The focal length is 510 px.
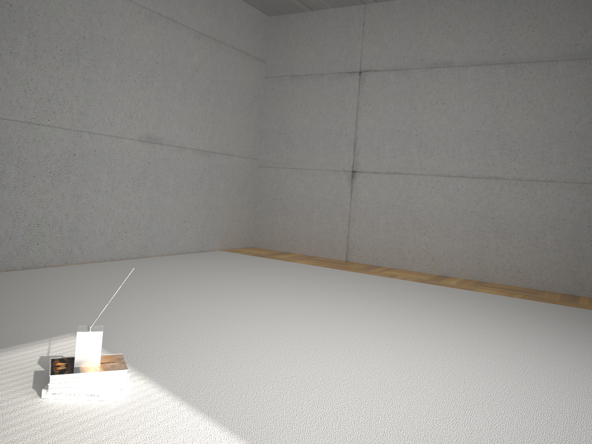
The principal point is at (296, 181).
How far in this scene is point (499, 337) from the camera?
10.3ft

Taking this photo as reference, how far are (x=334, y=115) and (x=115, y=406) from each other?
499 cm

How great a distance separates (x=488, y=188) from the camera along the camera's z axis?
5410mm

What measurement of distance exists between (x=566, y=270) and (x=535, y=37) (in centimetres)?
237

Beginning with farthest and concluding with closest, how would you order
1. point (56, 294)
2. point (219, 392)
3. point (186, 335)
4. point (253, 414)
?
point (56, 294), point (186, 335), point (219, 392), point (253, 414)

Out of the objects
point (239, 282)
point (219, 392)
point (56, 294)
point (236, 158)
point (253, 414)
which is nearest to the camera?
point (253, 414)

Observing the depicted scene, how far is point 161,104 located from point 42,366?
11.8 ft

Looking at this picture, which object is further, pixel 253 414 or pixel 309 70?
pixel 309 70

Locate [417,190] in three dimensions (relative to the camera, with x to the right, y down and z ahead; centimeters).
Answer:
(138, 11, 579)

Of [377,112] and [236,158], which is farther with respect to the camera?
[236,158]

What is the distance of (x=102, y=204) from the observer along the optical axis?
4776 mm

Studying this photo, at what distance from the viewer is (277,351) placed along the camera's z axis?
2549 millimetres

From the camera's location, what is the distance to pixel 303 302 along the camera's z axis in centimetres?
372

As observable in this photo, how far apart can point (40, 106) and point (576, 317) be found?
4569 millimetres

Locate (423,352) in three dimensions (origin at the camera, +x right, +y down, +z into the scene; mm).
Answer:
(677, 910, 2716)

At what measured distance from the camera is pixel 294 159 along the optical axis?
6639mm

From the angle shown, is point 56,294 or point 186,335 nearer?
point 186,335

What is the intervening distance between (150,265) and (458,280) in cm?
314

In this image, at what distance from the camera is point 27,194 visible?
163 inches

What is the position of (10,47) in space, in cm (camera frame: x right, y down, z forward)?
(-221, -104, 396)

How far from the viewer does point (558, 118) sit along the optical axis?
511cm

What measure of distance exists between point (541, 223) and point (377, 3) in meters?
3.14

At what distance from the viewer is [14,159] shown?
4.03 meters
